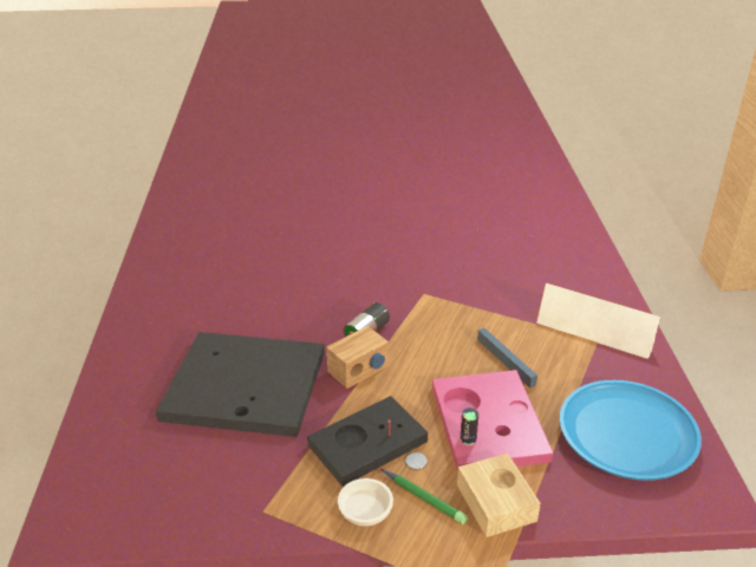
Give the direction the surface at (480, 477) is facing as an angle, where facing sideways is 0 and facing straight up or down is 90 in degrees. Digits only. 90
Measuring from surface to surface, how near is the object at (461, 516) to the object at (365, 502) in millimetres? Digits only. 16
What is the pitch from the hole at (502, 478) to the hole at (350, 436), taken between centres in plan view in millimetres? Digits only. 178
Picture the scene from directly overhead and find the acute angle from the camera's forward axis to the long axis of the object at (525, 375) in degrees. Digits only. 30
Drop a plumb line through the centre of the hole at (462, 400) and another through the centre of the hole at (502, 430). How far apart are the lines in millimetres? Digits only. 66
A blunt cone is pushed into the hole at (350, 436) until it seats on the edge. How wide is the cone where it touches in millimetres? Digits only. 37
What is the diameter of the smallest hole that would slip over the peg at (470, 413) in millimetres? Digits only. 19
